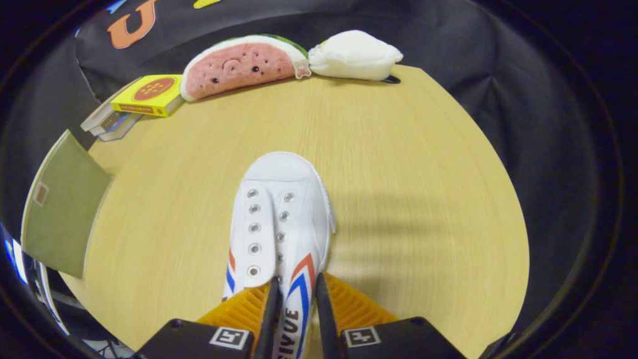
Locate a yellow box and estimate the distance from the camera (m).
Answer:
(151, 94), 0.349 m

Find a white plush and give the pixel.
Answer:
(356, 55)

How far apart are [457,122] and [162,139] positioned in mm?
580

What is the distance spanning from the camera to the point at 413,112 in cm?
29.5

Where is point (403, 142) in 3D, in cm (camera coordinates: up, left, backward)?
(5.9, -11.5, -25.1)

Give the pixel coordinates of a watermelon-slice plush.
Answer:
(240, 65)

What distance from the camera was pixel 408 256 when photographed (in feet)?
0.528

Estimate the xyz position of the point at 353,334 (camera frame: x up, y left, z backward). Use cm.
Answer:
(-7.3, -1.7, -5.8)

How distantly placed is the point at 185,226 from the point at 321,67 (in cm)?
39.7

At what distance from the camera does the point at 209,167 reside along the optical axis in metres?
0.252

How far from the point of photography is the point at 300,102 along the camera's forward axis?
33.3 cm

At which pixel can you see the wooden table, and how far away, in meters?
(405,172), 0.219 meters

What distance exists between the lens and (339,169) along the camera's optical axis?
0.745 ft

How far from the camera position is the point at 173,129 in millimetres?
337

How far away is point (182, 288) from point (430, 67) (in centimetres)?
90.0

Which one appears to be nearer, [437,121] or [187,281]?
[187,281]

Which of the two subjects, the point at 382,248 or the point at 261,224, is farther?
the point at 382,248

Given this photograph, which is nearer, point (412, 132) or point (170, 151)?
point (412, 132)

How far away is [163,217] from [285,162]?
0.627 feet

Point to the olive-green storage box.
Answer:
(61,207)

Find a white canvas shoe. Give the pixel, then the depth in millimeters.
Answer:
(277,222), 151 millimeters

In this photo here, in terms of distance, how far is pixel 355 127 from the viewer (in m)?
0.273

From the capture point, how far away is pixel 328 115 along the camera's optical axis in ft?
0.975
